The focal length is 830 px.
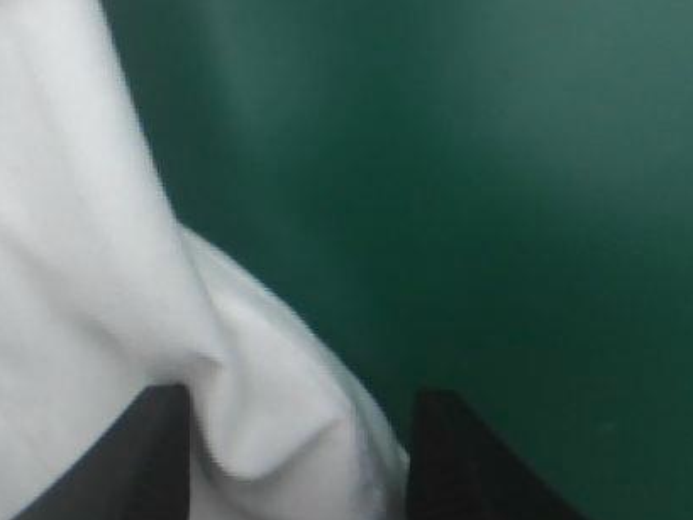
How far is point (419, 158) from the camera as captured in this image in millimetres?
127

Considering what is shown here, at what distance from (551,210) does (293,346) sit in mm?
44

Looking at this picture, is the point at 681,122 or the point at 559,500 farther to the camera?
the point at 681,122

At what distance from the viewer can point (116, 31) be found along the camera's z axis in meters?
0.123

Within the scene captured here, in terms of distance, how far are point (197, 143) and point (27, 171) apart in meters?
0.026

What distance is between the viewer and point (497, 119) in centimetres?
12.5

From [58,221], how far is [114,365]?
24 mm

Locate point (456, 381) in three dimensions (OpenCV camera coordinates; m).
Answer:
(0.018, 0.020, 0.140)

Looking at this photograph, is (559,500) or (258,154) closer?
(559,500)

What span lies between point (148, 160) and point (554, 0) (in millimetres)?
61

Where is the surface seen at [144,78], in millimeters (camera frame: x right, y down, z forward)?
(-31, -28, 125)

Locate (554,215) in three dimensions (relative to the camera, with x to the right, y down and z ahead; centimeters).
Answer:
(3.1, -0.7, 12.9)

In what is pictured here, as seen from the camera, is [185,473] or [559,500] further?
[185,473]

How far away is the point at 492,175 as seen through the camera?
0.419 ft

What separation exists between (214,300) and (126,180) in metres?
0.021

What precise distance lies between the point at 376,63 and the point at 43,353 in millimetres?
69

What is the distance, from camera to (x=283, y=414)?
120 mm

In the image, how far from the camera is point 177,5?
12.1 centimetres

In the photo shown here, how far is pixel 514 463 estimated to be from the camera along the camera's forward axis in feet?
0.325

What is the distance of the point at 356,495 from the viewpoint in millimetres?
123

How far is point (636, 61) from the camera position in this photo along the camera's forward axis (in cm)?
12.1
